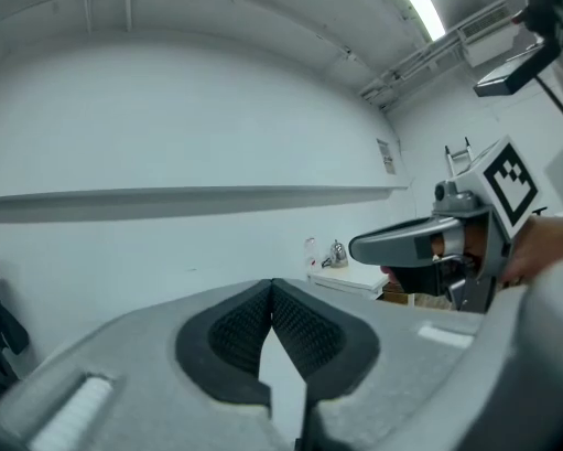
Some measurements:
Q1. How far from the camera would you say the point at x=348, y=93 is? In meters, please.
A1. 2.025 meters.

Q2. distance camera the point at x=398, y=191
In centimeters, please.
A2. 250.2 centimeters.

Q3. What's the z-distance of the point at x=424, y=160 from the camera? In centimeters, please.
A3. 237.0 centimeters.

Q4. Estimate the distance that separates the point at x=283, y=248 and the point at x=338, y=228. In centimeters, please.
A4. 63.6 centimeters.

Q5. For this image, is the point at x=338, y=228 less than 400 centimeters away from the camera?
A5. Yes.

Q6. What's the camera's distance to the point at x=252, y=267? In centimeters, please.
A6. 106.7 centimeters.

